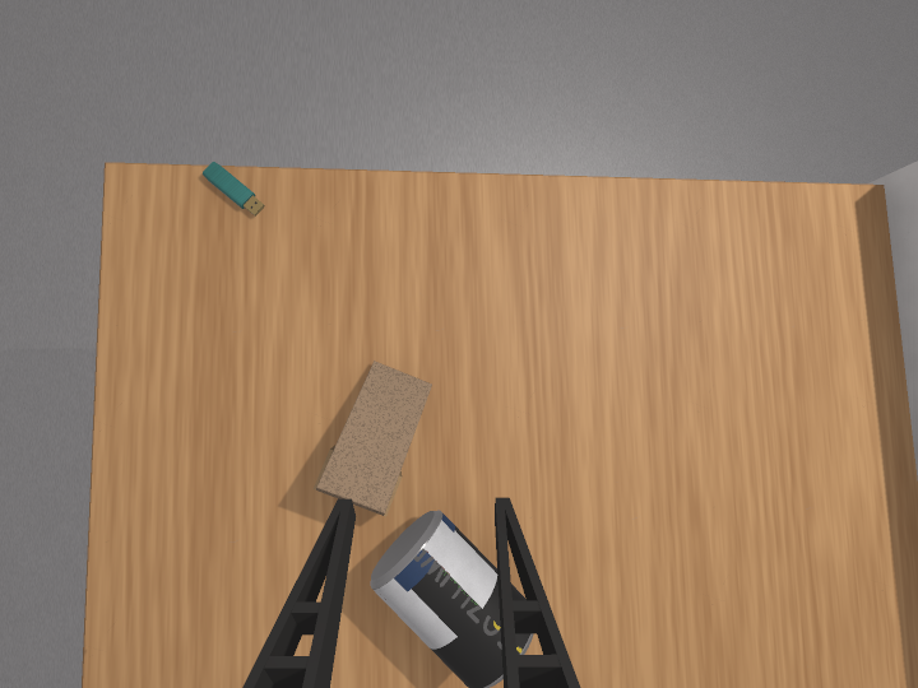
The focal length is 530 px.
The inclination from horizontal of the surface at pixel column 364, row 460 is 25°.
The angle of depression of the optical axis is 80°.
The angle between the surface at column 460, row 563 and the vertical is 50°.
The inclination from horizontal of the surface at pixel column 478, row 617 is 13°.
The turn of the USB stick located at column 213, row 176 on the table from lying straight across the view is 39°.
